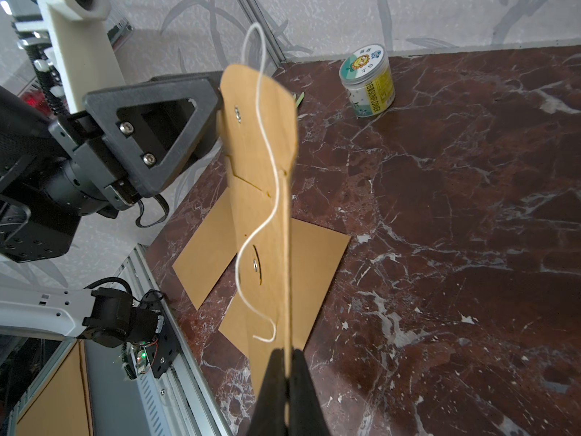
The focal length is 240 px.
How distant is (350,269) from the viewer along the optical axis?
378 millimetres

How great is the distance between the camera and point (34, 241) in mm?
220

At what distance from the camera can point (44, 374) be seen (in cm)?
68.9

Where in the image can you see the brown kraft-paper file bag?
[258,211]

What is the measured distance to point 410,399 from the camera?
0.908 ft

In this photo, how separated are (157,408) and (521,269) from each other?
1.945 feet

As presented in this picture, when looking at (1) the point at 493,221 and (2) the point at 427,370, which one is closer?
(2) the point at 427,370

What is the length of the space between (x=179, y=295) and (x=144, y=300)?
112 mm

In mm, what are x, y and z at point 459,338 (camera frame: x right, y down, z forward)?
(189, 126, 279)

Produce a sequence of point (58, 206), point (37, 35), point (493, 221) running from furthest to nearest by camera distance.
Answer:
point (493, 221), point (58, 206), point (37, 35)

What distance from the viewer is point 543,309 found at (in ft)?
0.844

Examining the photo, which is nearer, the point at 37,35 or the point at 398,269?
the point at 37,35

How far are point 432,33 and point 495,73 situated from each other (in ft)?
0.539

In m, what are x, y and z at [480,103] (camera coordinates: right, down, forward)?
(0.296, -0.166, 0.390)

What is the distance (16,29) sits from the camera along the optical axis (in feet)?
0.503

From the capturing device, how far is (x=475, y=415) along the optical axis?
24.7 cm

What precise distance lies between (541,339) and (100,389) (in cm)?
77.6

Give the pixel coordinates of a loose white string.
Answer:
(278, 189)

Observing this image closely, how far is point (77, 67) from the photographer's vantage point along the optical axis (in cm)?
16.1
